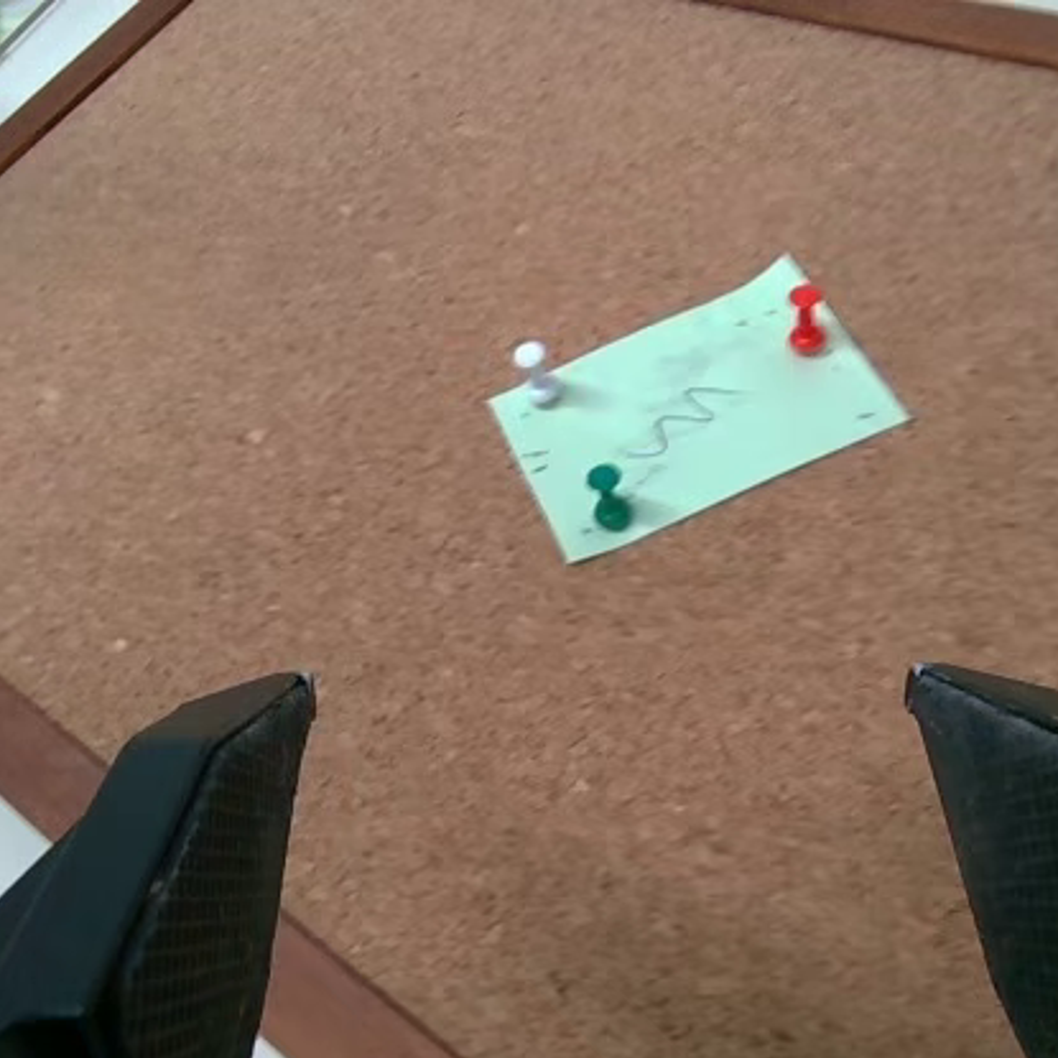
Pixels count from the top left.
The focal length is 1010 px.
- the green note at column 704, row 406 longest dimension (mm): 75
- the whitish pushpin at column 544, row 388 / the green note at column 704, row 406 distance (mm): 35
